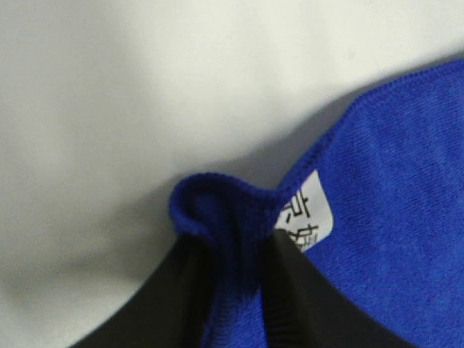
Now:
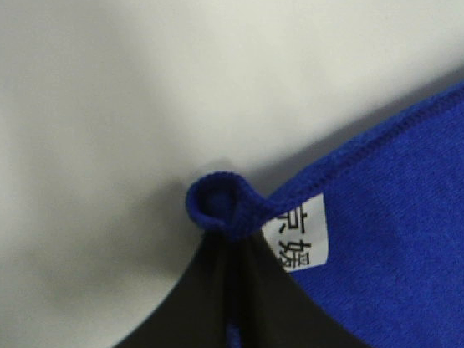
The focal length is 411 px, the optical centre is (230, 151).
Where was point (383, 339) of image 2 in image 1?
hidden
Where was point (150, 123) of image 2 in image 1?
[108, 42]
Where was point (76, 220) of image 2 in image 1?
[10, 144]
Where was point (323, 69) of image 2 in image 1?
[307, 11]
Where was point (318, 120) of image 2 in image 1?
[296, 67]
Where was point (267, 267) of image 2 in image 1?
on the gripper
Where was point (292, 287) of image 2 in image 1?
on the gripper
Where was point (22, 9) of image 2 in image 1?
out of view
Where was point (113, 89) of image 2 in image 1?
out of view
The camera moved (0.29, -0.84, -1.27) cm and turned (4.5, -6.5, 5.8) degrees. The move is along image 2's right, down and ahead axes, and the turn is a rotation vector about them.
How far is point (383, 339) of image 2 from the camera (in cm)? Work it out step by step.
In image 1: hidden, so can't triangulate
Depth by eye ≈ 14.7 cm
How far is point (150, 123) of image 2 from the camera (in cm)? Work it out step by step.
In image 1: (108, 42)
Lens distortion: small
Corrected for the turn = (108, 42) rotated by (-4.5, 6.5, -5.8) degrees = (151, 88)
Parallax in y = 88 − 123 = -35 px
Pixels from centre = 88 − 151 = -63 px
Depth = (focal length × move down − pixels from centre × move ahead) / parallax = (411 × (-0.84) − (-63) × (-1.27)) / (-35) = (-345.24 − 80.01) / (-35) = -425.25 / (-35) = 12.2 cm
